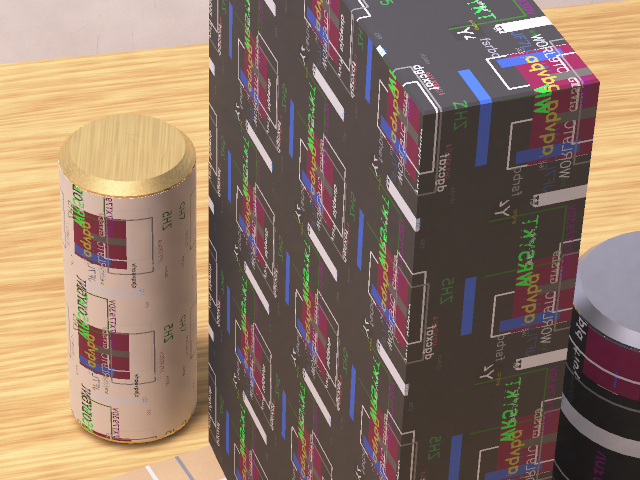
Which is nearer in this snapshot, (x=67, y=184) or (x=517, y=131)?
(x=517, y=131)

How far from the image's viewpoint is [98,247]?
35.68 inches

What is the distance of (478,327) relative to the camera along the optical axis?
711mm

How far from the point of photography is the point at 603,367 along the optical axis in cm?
87.5

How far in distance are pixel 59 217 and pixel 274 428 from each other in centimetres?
26.0

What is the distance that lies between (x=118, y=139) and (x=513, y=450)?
0.239 meters

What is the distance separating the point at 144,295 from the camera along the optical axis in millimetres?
919

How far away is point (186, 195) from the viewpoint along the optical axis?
0.906 metres

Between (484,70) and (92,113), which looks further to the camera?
(92,113)

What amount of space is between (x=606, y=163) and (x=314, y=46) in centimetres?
42.9

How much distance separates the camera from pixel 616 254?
899 mm

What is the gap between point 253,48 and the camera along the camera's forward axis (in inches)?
31.43

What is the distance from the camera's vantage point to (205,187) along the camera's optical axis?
3.655 feet

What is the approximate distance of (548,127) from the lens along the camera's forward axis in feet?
2.207

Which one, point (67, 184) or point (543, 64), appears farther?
point (67, 184)

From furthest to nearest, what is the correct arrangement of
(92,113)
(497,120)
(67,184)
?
(92,113)
(67,184)
(497,120)

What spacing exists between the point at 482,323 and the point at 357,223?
5.1 cm

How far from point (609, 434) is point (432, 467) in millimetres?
168

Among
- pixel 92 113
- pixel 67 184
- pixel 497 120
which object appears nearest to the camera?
pixel 497 120

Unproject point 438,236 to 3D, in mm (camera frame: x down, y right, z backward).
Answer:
(-1, 34, -683)

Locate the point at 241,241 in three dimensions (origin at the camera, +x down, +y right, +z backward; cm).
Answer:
(0.1, -2.9, -86.0)

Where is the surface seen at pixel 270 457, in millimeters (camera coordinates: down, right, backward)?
(81, -18, -880)

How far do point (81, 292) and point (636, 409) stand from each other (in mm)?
221
